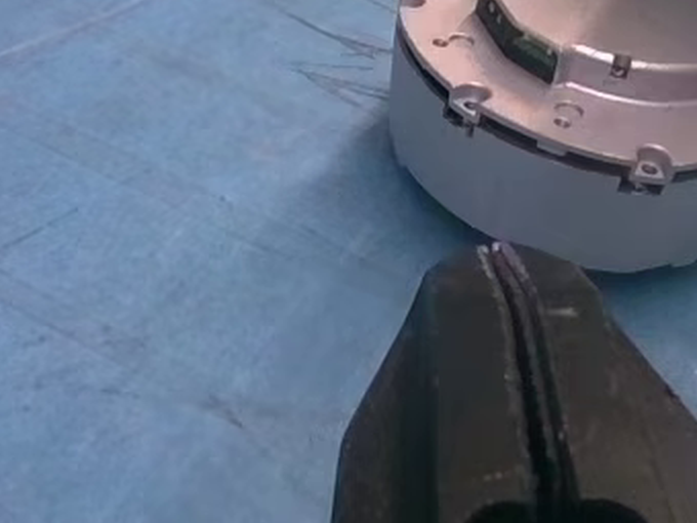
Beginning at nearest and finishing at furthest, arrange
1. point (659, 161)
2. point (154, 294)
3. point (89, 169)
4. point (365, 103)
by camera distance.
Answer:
point (659, 161) → point (154, 294) → point (89, 169) → point (365, 103)

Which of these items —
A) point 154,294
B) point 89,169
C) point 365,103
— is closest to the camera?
point 154,294

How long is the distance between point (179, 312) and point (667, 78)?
0.336 feet

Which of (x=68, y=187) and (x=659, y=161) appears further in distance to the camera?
(x=68, y=187)

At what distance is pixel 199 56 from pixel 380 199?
7.1 cm

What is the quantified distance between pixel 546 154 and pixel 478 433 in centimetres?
9.0

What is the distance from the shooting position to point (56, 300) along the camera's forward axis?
15.9 centimetres

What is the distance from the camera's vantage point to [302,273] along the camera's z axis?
0.549ft

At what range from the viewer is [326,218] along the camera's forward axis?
0.586ft

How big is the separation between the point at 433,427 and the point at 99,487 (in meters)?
0.086

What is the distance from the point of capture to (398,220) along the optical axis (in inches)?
7.06

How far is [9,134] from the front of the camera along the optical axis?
192 millimetres

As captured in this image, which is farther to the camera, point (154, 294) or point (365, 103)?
point (365, 103)

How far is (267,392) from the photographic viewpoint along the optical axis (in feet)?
0.482

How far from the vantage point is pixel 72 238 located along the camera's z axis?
16.9 centimetres

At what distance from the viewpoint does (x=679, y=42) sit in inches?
5.98

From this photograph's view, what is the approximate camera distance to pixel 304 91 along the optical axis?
0.210m

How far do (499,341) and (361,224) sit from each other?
0.107 metres

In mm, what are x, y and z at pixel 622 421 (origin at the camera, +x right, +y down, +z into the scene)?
(22, 13, 64)

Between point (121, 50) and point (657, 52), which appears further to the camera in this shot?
point (121, 50)

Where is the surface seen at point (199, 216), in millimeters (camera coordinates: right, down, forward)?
(-31, -10, 176)

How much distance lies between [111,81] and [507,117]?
11.0 cm

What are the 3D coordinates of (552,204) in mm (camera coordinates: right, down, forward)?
(39, -11, 149)
